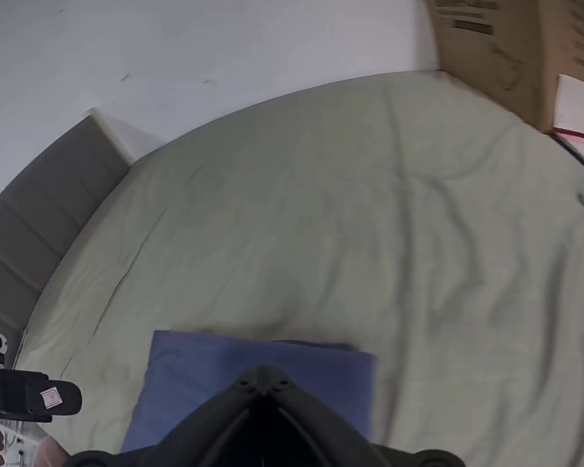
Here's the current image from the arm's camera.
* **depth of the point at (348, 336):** 0.218 metres
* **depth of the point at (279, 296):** 0.273 metres
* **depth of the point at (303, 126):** 0.599 metres
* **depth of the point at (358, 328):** 0.221 metres
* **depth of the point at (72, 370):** 0.266 metres
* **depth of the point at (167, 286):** 0.339 metres
